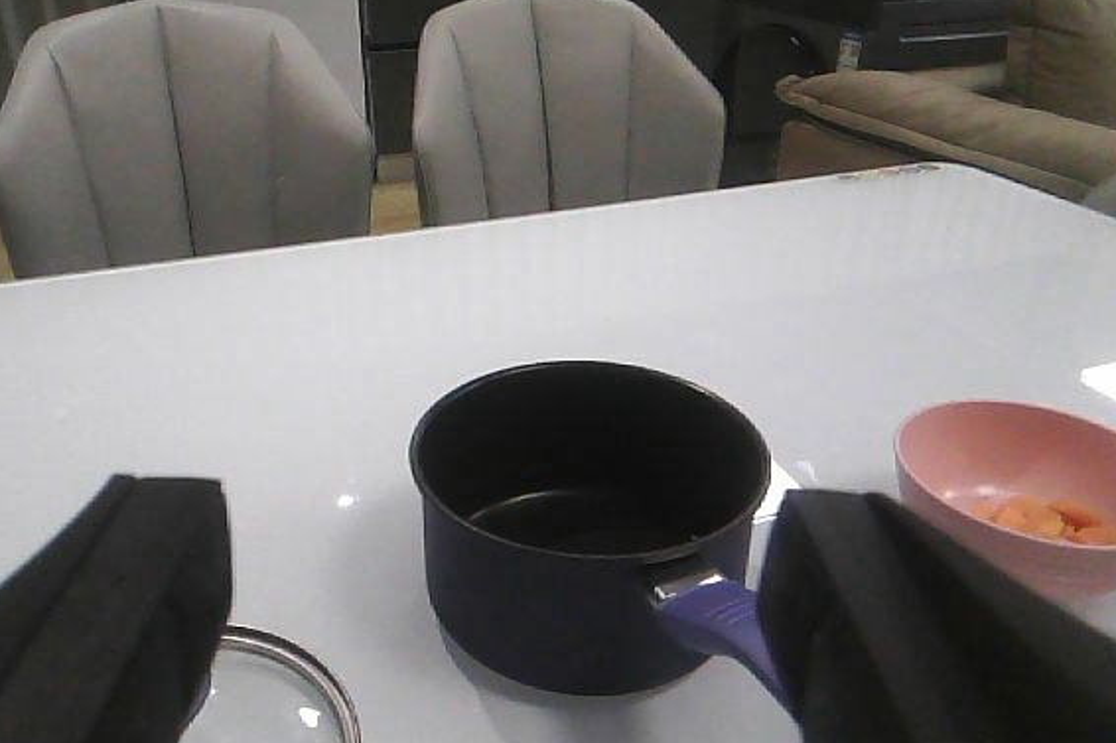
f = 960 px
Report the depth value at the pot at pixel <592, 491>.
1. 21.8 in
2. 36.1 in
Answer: 1.
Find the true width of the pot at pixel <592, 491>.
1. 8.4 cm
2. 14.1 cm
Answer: 2.
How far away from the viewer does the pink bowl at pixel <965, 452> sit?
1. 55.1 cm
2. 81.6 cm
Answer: 1.
